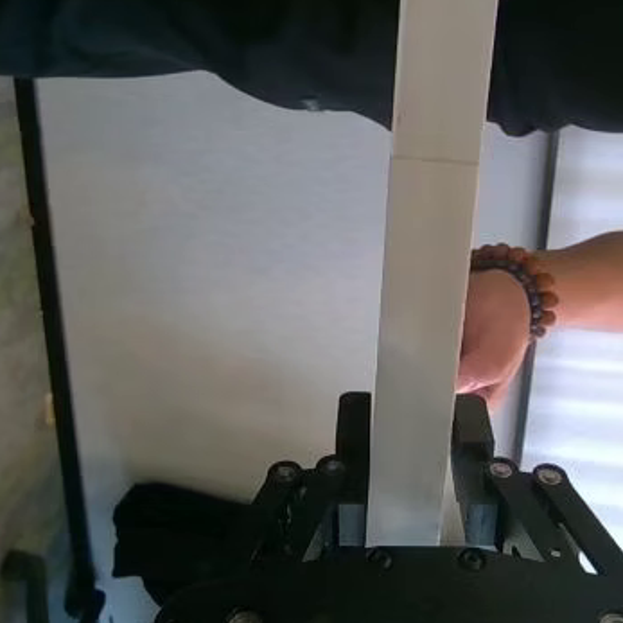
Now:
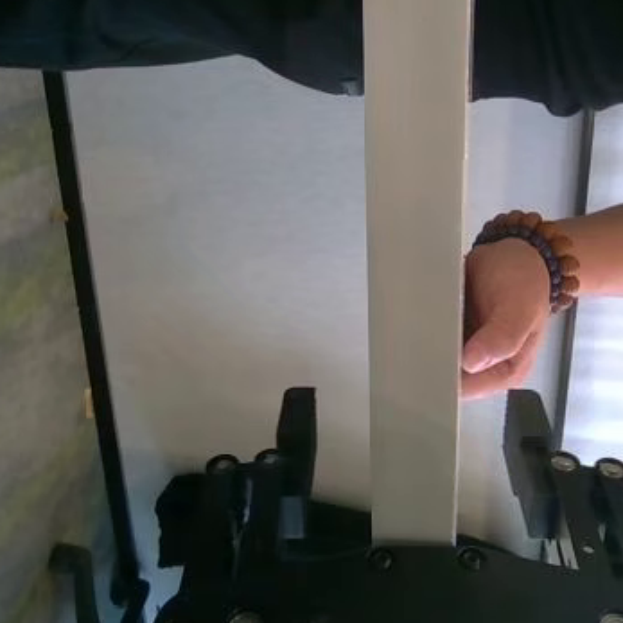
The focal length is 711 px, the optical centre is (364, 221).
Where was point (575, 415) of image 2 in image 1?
[536, 432]
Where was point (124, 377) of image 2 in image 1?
[86, 384]
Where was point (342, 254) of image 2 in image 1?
[307, 265]
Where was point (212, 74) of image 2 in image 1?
[183, 83]
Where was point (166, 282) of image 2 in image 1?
[131, 289]
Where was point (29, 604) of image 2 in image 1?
out of view
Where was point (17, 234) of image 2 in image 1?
out of view
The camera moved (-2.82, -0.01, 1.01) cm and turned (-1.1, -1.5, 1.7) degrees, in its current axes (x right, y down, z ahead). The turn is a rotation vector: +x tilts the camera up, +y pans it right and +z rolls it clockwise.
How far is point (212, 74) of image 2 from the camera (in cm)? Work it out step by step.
Same point in image 1: (183, 83)
Lens distortion: small
With the camera's turn undone = (183, 83) rotated by (1.1, 1.5, -1.7) degrees = (198, 75)
Shift in x = 198 − 212 = -14 px
Pixels from centre = 198 − 364 = -166 px
Depth = (focal length × move right − pixels from centre × move ahead) ÷ shift = (711 × (-2.82) − (-166) × 1.01) ÷ (-14) = (-2005.02 − (-167.66)) ÷ (-14) = -1837.36 ÷ (-14) = 131.2 cm
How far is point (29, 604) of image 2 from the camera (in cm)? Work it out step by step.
Same point in image 1: out of view, so can't triangulate
Estimated depth ≈ 135.4 cm
